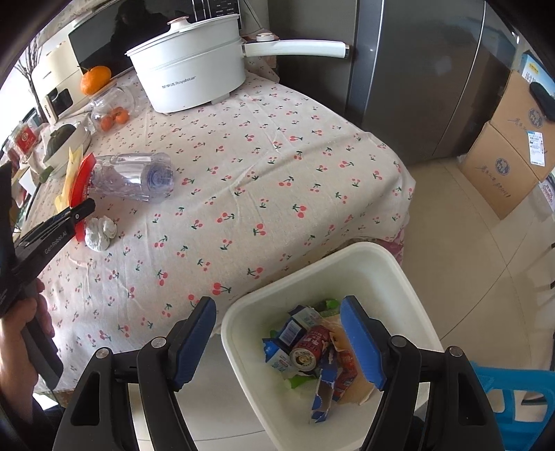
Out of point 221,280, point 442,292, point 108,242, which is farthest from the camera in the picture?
point 442,292

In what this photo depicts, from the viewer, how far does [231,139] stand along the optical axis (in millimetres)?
273

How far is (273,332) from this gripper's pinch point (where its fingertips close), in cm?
27.9

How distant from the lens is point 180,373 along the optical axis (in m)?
0.06

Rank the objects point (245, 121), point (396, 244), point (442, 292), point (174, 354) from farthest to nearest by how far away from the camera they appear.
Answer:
1. point (442, 292)
2. point (396, 244)
3. point (245, 121)
4. point (174, 354)

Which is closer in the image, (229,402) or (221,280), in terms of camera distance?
(221,280)

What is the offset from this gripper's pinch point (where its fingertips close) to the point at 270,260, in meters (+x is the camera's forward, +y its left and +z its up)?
(0.066, 0.009, 0.022)

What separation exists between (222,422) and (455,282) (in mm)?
727

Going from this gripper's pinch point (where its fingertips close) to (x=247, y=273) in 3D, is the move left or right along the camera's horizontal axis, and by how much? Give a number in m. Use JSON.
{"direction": "left", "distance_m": 0.029}

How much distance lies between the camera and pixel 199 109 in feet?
1.07

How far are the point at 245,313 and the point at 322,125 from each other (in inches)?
10.90

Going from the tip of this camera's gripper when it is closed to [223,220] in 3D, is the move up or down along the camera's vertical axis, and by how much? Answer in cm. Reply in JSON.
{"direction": "up", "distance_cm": 6.1}

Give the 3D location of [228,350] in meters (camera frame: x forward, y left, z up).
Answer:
(0.199, 0.052, -0.110)

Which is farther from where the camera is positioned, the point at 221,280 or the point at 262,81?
the point at 262,81

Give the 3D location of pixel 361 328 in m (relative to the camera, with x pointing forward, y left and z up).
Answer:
(0.083, -0.036, -0.036)

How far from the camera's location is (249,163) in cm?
24.5

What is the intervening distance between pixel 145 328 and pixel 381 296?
0.30 meters

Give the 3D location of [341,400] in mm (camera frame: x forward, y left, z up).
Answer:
(276, -105, -260)

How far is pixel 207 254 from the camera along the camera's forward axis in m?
0.20

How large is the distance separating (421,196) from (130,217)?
775mm

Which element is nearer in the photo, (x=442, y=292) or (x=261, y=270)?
(x=261, y=270)

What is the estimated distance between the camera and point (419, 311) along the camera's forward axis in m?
0.20

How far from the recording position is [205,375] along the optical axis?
1.328 feet

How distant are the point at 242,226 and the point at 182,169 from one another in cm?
13.3

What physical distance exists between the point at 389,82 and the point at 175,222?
0.47 metres

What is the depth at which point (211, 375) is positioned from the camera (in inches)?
15.96

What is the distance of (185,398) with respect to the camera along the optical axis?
1.236 ft
